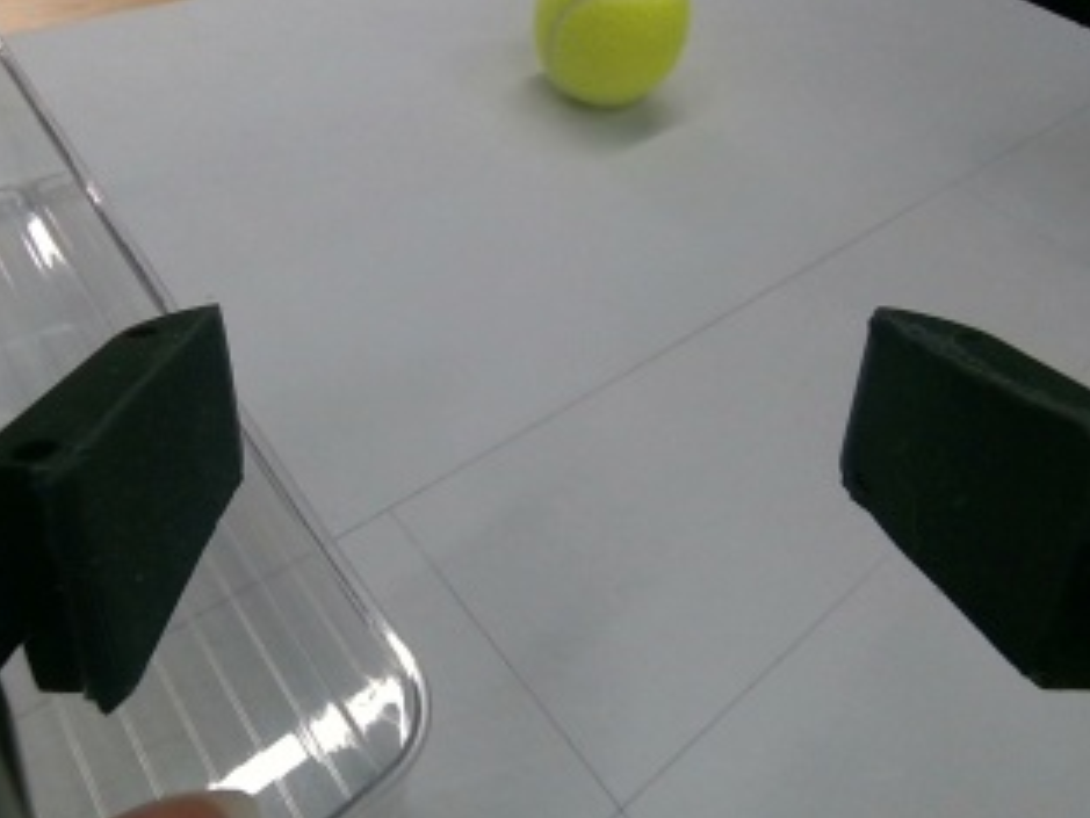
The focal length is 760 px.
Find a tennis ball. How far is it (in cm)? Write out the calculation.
Position in the image: (611, 40)
Edges: (541, 52), (677, 52)
Apparent size = 677 - 541 = 136 px
Real size ≈ 5.7 cm
Depth = focal length × real size / apparent size = 760 × 5.7 / 136 = 31.9 cm
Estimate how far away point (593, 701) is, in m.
0.174
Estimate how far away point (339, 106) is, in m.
0.318
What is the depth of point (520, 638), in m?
0.181
